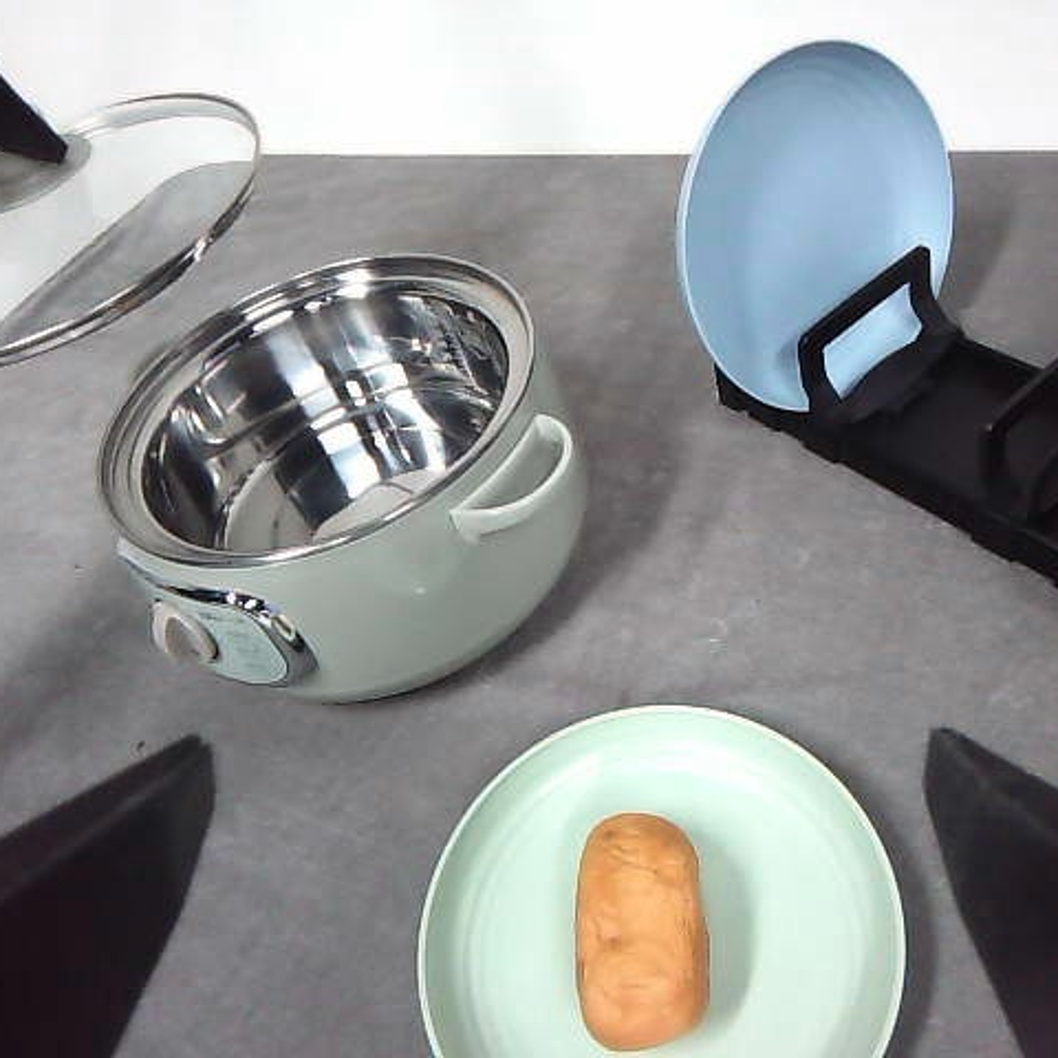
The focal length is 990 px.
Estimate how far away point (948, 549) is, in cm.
53.1
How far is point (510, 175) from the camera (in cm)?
91.9
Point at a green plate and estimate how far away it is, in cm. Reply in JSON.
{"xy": [505, 882], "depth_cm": 45.4}
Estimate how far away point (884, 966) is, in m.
0.39
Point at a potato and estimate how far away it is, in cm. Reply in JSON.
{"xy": [644, 926], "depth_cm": 38.3}
